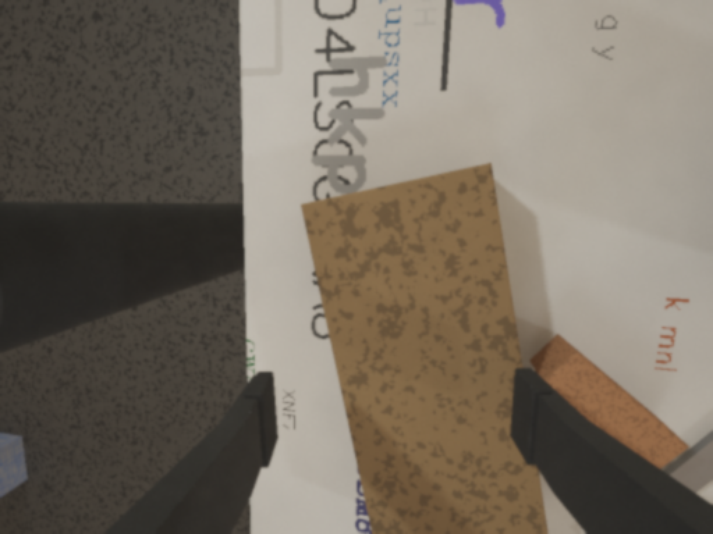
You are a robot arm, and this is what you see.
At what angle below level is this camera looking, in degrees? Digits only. 76
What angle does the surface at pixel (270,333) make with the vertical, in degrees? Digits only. 90
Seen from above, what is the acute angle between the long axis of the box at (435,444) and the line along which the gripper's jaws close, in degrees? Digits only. 80
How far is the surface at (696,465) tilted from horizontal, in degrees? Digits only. 1
